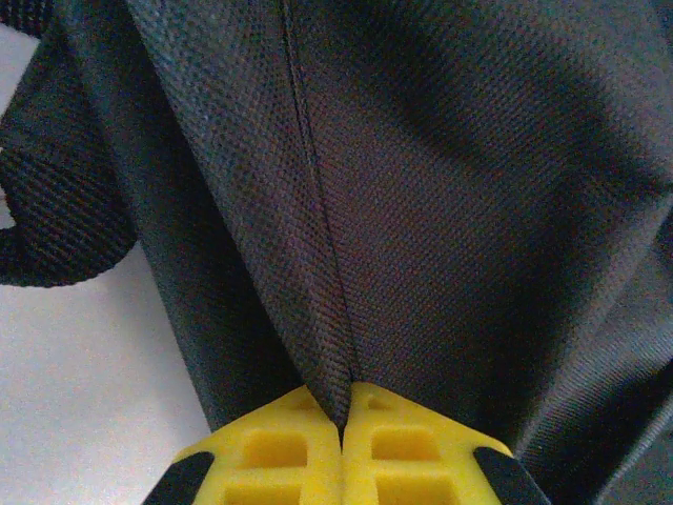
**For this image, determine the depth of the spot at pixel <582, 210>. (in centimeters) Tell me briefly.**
Estimated at 10.7 cm.

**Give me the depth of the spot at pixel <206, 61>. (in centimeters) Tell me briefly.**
Estimated at 6.3 cm.

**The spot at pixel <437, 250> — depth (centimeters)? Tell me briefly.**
The spot at pixel <437, 250> sits about 10.4 cm away.

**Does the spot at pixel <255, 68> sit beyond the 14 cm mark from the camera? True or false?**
False

